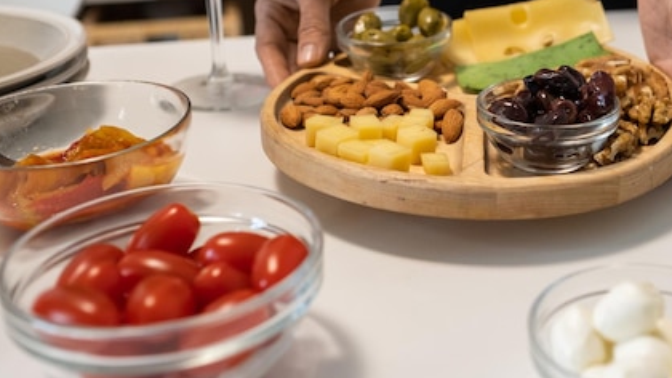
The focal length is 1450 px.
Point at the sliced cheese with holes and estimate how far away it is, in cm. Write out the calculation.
Position in the image: (527, 26)
Opposite edges: (448, 44), (604, 8)
Size in the image = sqrt((604 - 448)**2 + (44 - 8)**2) = 160 px
Physical size ~ 12.5 cm
Distance from the camera = focal length * physical size / size in the image = 1450 * 12.5 / 160 = 113.3 cm
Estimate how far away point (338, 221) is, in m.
0.891
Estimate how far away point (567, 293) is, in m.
0.754
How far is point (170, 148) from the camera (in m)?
0.876
